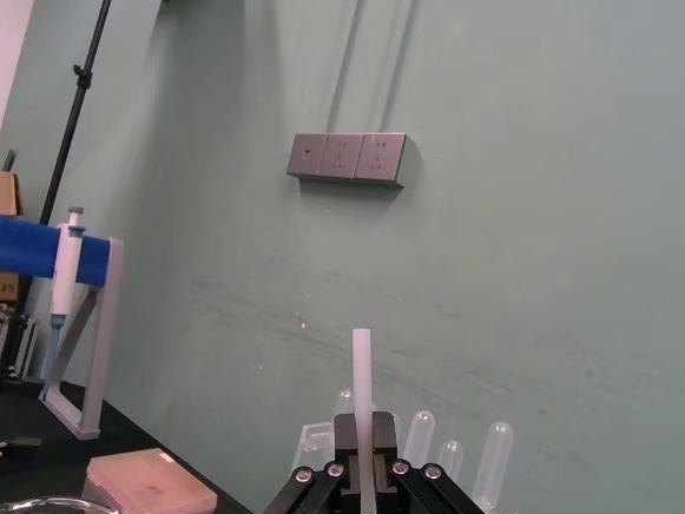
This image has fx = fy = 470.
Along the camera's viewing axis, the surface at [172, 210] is 48.3in out.
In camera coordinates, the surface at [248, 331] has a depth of 38.8in.
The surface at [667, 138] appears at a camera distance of 24.0in.
